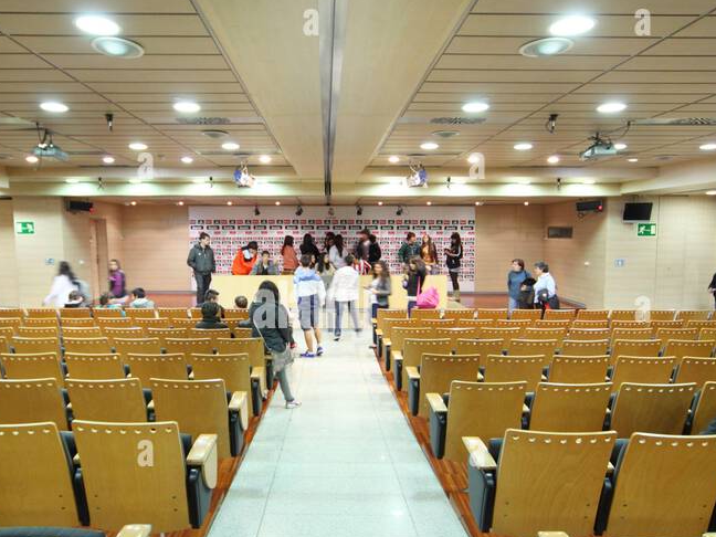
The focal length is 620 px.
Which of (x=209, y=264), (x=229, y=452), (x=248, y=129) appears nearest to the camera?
(x=229, y=452)

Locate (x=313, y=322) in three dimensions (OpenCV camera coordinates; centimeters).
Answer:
(-81, 98, 1067)

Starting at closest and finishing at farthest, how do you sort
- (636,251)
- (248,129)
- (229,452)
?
(229,452)
(248,129)
(636,251)

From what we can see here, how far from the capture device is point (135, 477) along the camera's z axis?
119 inches

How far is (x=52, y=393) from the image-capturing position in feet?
12.8

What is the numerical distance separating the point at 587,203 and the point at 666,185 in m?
2.70

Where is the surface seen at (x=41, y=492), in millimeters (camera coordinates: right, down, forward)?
(-1651, 1163, 2956)

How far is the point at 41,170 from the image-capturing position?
15.5 metres

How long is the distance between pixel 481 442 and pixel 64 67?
217 inches

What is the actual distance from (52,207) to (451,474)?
14824 mm

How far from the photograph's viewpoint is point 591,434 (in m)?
2.91

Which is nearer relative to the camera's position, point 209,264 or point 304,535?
point 304,535

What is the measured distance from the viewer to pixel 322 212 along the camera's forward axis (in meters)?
21.3

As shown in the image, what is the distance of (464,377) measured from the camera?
533 centimetres

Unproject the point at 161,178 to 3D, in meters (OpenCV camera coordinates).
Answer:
(-5.32, -2.31, 16.74)

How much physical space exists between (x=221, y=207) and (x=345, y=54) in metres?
15.7

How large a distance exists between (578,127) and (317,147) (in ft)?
13.9

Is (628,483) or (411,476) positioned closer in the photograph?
(628,483)

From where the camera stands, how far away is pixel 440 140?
450 inches

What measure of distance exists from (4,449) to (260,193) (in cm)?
1505

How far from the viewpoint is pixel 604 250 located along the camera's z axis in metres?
17.6

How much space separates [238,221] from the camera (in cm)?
2112

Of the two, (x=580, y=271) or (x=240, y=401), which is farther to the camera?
(x=580, y=271)
